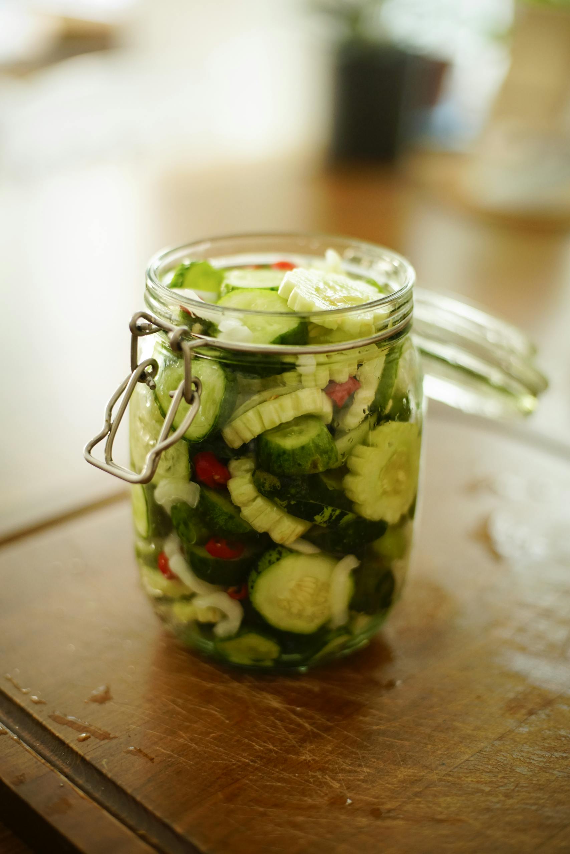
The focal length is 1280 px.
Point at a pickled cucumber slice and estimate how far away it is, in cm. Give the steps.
Position in the image: (277, 414)
Edge pixels: (221, 434), (327, 397)
Span in pixels = sqrt((327 - 221)**2 + (434 - 397)**2) = 112 px
Physical span ~ 3.8 cm
Depth = focal length * physical span / span in pixels = 1280 * 3.8 / 112 = 43.4 cm
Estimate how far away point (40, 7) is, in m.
1.600
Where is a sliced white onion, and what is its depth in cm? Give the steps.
Position in the image: (341, 589)
Edge pixels: (335, 627), (347, 554)
Span in pixels = sqrt((347 - 335)**2 + (627 - 554)**2) = 74 px
Physical span ~ 2.7 cm
Depth = focal length * physical span / span in pixels = 1280 * 2.7 / 74 = 46.7 cm
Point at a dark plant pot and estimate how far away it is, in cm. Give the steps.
Position in the image: (369, 101)
Edge pixels: (364, 160), (375, 44)
Span in pixels = sqrt((375 - 364)**2 + (160 - 44)**2) = 117 px
Physical span ~ 10.9 cm
Depth = focal length * physical span / span in pixels = 1280 * 10.9 / 117 = 119.2 cm
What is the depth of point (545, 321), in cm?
81.9
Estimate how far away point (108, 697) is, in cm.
47.2
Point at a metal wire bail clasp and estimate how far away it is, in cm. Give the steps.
Position in the image: (148, 378)
Edge pixels: (122, 479), (172, 325)
Span in pixels = sqrt((172 - 122)**2 + (479 - 325)**2) = 162 px
Physical span ~ 5.5 cm
Depth = focal length * physical span / span in pixels = 1280 * 5.5 / 162 = 43.5 cm
